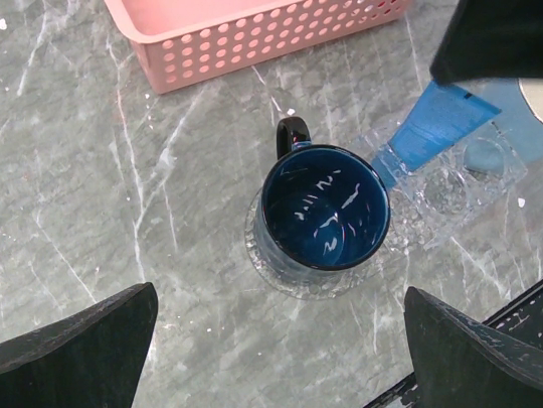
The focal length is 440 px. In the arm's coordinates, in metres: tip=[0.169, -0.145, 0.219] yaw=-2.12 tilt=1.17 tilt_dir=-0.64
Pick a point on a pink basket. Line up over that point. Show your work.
Pink basket: pixel (198, 39)
Where the gripper would land: (233, 335)
Offset right in the image ≈ -0.041 m
Offset up in the image ≈ 0.211 m
Image right, in the arm's axes = (cos(yaw), sin(yaw)) = (cos(-2.12), sin(-2.12)) = (-0.522, -0.853)
Image up, in the arm's axes = (-sin(yaw), cos(yaw)) = (0.853, -0.522)
Move = offset right × image right + offset up × image up = -0.041 × (-0.522, -0.853) + 0.211 × (0.853, -0.522) = (0.201, -0.075) m
New position = tip + move = (0.169, -0.145) + (0.201, -0.075) = (0.370, -0.220) m
Length of the move = √(0.201² + (-0.075)²) = 0.215 m
Lined up already (within 0.02 m)? 0.215 ≥ 0.02, so no
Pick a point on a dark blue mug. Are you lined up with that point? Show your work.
Dark blue mug: pixel (323, 211)
Where the gripper would land: (233, 335)
Offset right in the image ≈ 0.068 m
Offset up in the image ≈ 0.101 m
Image right, in the arm's axes = (cos(yaw), sin(yaw)) = (cos(-2.12), sin(-2.12)) = (-0.522, -0.853)
Image up, in the arm's axes = (-sin(yaw), cos(yaw)) = (0.853, -0.522)
Move = offset right × image right + offset up × image up = 0.068 × (-0.522, -0.853) + 0.101 × (0.853, -0.522) = (0.051, -0.111) m
New position = tip + move = (0.169, -0.145) + (0.051, -0.111) = (0.220, -0.256) m
Length of the move = √(0.051² + (-0.111)²) = 0.122 m
Lined up (within 0.02 m)? 0.122 ≥ 0.02, so no
